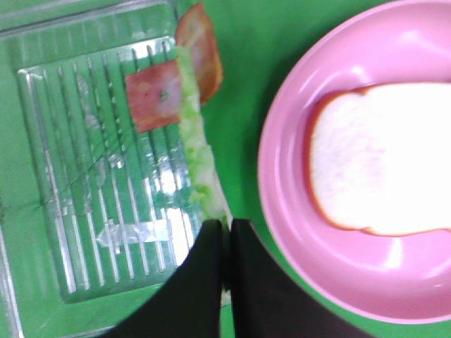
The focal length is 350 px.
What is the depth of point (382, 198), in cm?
23.2
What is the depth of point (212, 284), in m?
0.078
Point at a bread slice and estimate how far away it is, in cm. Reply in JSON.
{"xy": [378, 176], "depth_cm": 23.1}
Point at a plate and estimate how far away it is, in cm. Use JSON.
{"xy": [393, 279], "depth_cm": 25.1}
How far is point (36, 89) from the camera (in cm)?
25.3
